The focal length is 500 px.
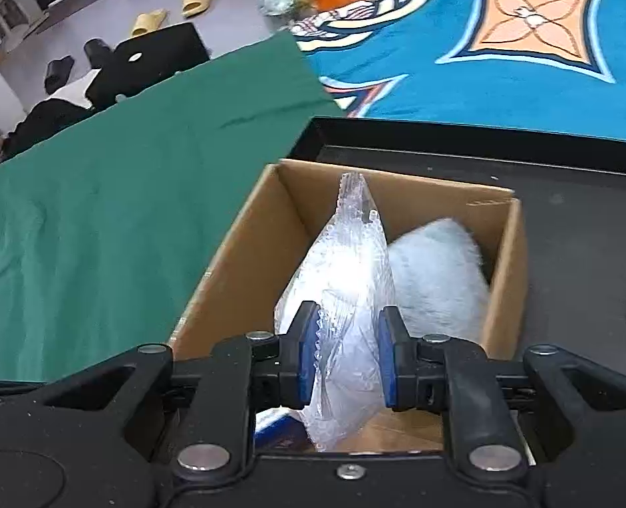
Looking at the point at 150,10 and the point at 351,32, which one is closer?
the point at 351,32

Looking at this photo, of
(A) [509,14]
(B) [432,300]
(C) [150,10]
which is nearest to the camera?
(B) [432,300]

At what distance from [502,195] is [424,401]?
17.6cm

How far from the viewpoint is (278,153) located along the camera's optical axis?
0.476 metres

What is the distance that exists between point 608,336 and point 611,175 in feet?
0.437

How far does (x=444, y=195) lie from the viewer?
0.263m

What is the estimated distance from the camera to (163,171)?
0.522 metres

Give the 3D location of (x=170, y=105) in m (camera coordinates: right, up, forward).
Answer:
(-0.184, 0.185, 0.594)

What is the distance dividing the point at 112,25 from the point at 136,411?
2.505 metres

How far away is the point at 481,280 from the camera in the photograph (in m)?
0.259

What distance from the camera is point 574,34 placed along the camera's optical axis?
435 millimetres

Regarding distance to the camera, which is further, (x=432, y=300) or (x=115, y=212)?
(x=115, y=212)

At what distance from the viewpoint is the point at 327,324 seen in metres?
0.132

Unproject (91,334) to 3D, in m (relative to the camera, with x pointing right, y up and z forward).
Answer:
(-0.202, -0.077, 0.419)

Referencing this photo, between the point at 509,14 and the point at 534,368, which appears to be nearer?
the point at 534,368

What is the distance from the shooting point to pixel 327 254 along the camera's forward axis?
0.140 metres

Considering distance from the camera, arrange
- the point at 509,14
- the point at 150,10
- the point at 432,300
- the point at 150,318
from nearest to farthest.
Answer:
the point at 432,300
the point at 150,318
the point at 509,14
the point at 150,10

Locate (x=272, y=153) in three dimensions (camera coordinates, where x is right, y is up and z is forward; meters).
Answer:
(-0.040, 0.097, 0.479)

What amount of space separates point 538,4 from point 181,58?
3.140 ft

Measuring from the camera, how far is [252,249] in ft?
0.978

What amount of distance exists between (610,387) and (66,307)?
48.0 cm

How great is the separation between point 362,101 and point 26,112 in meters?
1.838

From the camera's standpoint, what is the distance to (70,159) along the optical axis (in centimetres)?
60.7
